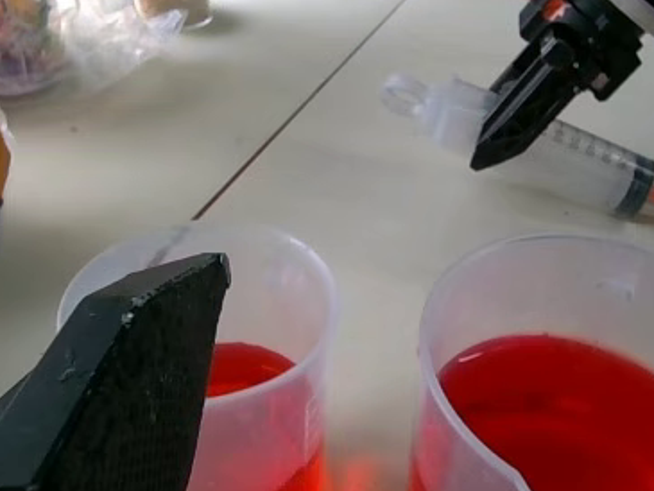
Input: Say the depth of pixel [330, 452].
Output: 264 mm
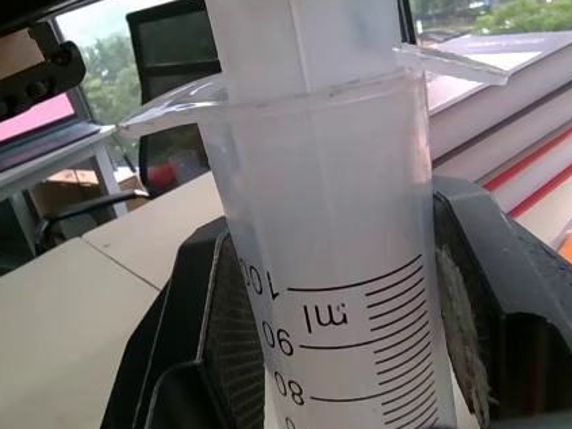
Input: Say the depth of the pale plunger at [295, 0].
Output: 67 mm
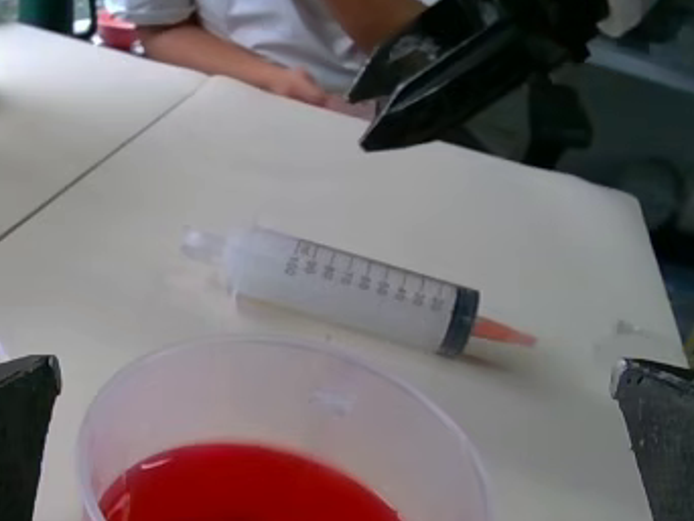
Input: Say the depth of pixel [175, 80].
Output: 711 mm
